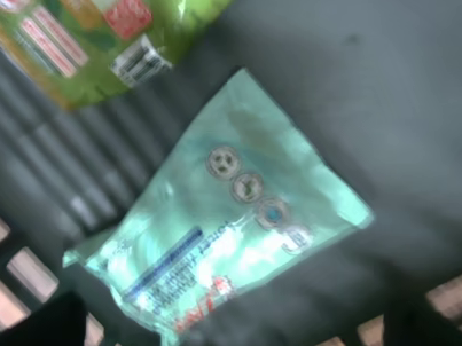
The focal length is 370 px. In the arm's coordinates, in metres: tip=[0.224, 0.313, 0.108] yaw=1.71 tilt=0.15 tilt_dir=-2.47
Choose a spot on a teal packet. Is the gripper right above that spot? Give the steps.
Teal packet: pixel (243, 205)
Where the gripper would land: (239, 208)
Error right in the picture ≈ 0.002 m
Error up in the picture ≈ 0.001 m
Picture right, in the arm's axes = (cos(yaw), sin(yaw)) = (cos(1.71), sin(1.71)) = (-0.139, 0.990)
Picture up, in the arm's axes = (-sin(yaw), cos(yaw)) = (-0.990, -0.139)
Move = error right × picture right + error up × picture up = 0.002 × (-0.139, 0.990) + 0.001 × (-0.990, -0.139) = (-0.001, 0.002) m
New position = tip + move = (0.224, 0.313) + (-0.001, 0.002) = (0.223, 0.315) m
Length of the move = √((-0.001)² + 0.002²) = 0.002 m
Lined up (within 0.02 m)? 0.002 < 0.02, so yes
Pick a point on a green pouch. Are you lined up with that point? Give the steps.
Green pouch: pixel (93, 29)
Where the gripper would land: (239, 208)
Error right in the picture ≈ -0.052 m
Error up in the picture ≈ 0.070 m
Picture right, in the arm's axes = (cos(yaw), sin(yaw)) = (cos(1.71), sin(1.71)) = (-0.139, 0.990)
Picture up, in the arm's axes = (-sin(yaw), cos(yaw)) = (-0.990, -0.139)
Move = error right × picture right + error up × picture up = -0.052 × (-0.139, 0.990) + 0.070 × (-0.990, -0.139) = (-0.062, -0.061) m
New position = tip + move = (0.224, 0.313) + (-0.062, -0.061) = (0.162, 0.252) m
Length of the move = √((-0.062)² + (-0.061)²) = 0.087 m
Lined up (within 0.02 m)? 0.087 ≥ 0.02, so no
